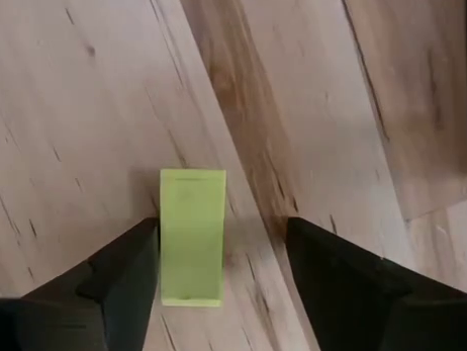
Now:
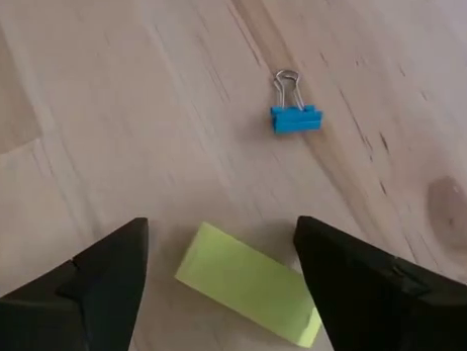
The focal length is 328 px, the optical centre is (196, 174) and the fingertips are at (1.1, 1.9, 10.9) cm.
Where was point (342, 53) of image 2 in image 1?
out of view
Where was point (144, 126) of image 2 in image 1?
out of view
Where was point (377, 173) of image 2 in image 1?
[25, 258]
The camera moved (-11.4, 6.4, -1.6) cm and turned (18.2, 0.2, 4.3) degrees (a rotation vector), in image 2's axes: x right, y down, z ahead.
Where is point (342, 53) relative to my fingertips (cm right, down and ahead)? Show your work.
Match in image 1: out of view, so can't triangulate
Depth ≈ 11.3 cm
Right of the camera = (x − centre x) × depth / focal length = (342 − 196) × 11.3 / 328 = 5.0 cm
Down from the camera = (y − centre y) × depth / focal length = (53 − 174) × 11.3 / 328 = -4.2 cm
From the fingertips = (right, down, depth) − fingertips = (5.0, -4.2, 11.3) − (1.1, 1.9, 10.9) = (3.9, -6.1, 0.4) cm
Between the fingers? no
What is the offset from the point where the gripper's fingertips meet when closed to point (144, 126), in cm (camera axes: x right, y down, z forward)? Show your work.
Match in image 1: out of view, so can't triangulate
Depth ≈ 11.0 cm
Right of the camera = (x − centre x) × depth / focal length = (144 − 196) × 11.0 / 328 = -1.7 cm
Down from the camera = (y − centre y) × depth / focal length = (126 − 174) × 11.0 / 328 = -1.6 cm
From the fingertips = (right, down, depth) − fingertips = (-1.7, -1.6, 11.0) − (1.1, 1.9, 10.9) = (-2.8, -3.5, 0.1) cm
Between the fingers? no
